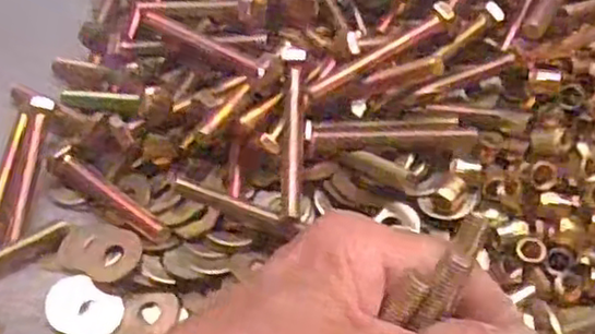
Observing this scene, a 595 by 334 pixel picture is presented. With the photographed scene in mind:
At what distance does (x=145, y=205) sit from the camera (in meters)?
0.28

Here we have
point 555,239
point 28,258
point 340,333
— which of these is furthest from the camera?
point 28,258

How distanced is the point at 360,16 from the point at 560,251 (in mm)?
139

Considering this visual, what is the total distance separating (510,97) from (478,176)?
41 millimetres

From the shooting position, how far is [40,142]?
0.30 metres

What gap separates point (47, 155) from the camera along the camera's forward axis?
30.0 cm

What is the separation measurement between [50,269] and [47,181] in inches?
1.49

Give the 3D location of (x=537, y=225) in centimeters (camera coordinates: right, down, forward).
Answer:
(8.4, 2.0, 25.9)

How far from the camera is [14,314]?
266 mm

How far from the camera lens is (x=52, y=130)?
0.30 metres

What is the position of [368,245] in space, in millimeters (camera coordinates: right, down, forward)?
(18, 20, 192)

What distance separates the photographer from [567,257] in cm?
25.0

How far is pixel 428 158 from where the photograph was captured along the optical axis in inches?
10.96

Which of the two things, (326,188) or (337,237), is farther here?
(326,188)

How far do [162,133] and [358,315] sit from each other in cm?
13.6

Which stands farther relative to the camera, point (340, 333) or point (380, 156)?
point (380, 156)

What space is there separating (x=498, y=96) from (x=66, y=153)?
0.563 ft

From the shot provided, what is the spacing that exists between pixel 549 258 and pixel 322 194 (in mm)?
83

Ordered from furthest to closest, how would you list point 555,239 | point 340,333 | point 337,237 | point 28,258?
point 28,258 → point 555,239 → point 337,237 → point 340,333

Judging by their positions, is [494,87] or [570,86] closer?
[570,86]

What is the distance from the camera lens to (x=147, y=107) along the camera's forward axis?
0.924ft

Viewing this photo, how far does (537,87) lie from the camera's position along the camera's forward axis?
280 mm

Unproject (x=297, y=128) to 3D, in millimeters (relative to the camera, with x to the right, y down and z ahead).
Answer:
(0, -14, 274)
